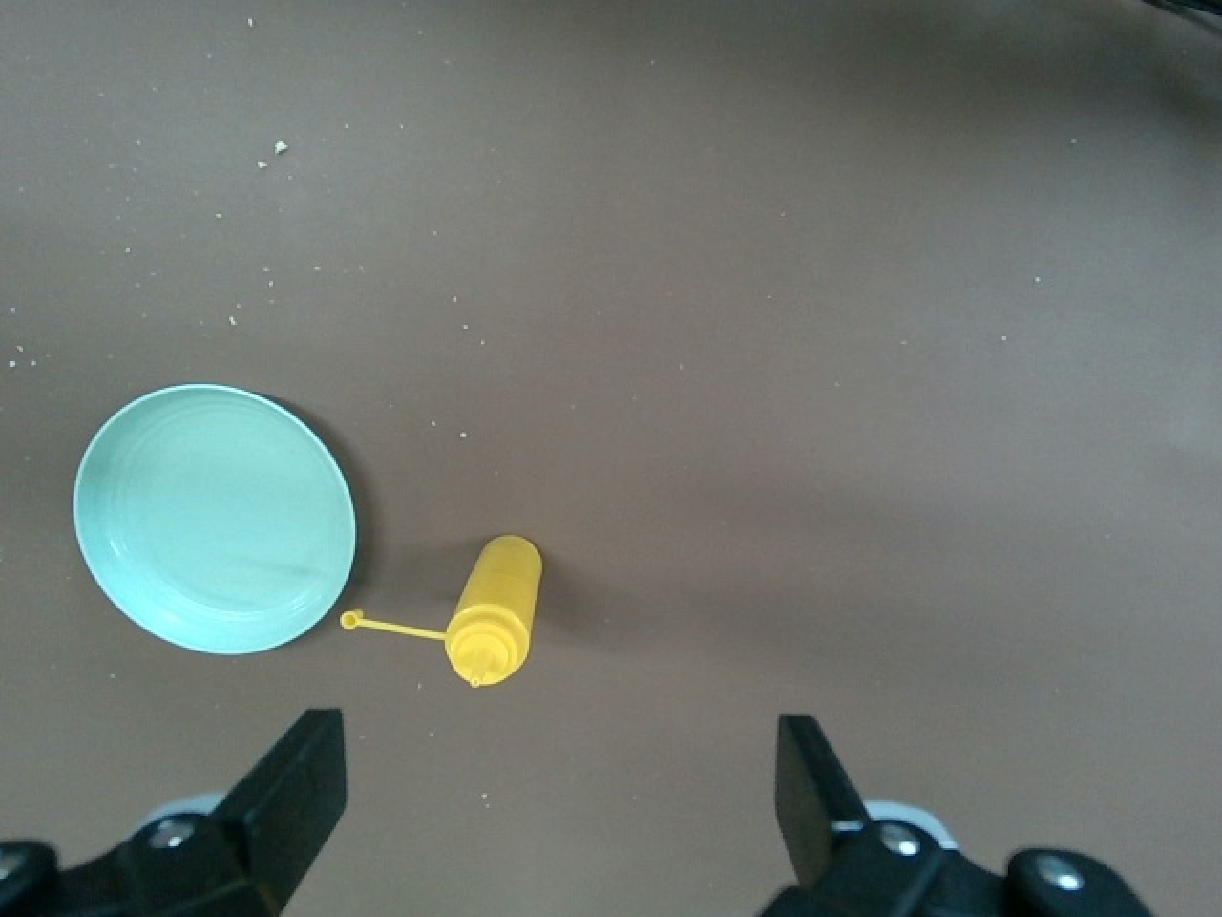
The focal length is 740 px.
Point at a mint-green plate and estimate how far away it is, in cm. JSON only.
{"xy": [214, 514], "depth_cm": 54.1}
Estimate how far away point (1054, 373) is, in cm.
53.1
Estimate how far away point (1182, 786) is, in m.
0.596
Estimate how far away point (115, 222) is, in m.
0.505
